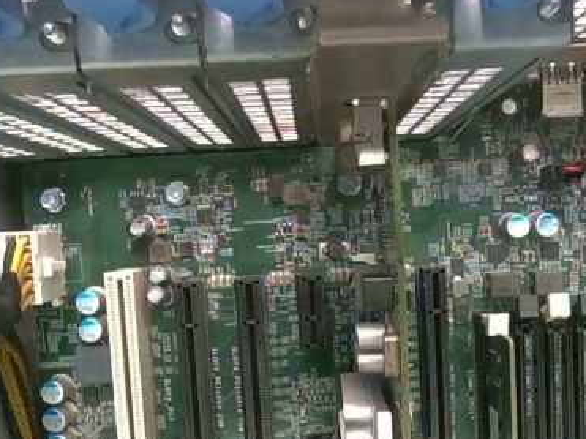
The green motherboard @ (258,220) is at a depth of 0.214 metres.
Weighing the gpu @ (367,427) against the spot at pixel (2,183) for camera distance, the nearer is the gpu @ (367,427).
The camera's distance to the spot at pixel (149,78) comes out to 0.114 metres.
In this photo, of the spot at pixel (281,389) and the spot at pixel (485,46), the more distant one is the spot at pixel (281,389).
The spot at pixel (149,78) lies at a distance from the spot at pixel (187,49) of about 0.011 metres.
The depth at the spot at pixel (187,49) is 0.106 metres.
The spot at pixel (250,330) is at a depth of 0.212 metres.
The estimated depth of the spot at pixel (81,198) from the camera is 0.216 metres.
